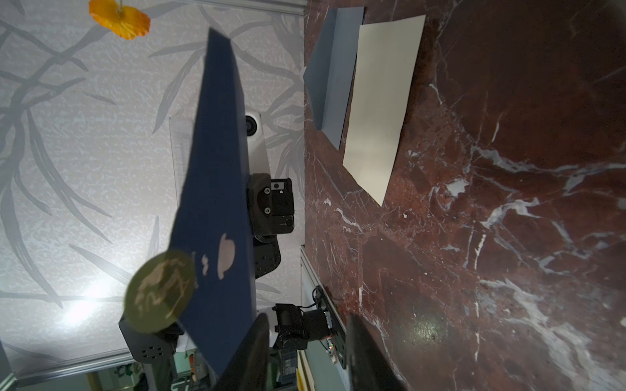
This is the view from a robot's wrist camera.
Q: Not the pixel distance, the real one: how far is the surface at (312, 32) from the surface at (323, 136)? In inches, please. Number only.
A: 10.2
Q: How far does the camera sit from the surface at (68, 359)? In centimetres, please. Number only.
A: 72.3
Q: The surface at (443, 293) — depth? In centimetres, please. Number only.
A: 22.9
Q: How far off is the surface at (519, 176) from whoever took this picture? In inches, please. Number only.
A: 6.3
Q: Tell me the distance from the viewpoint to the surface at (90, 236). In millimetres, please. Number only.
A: 662
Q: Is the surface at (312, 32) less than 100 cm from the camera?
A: yep
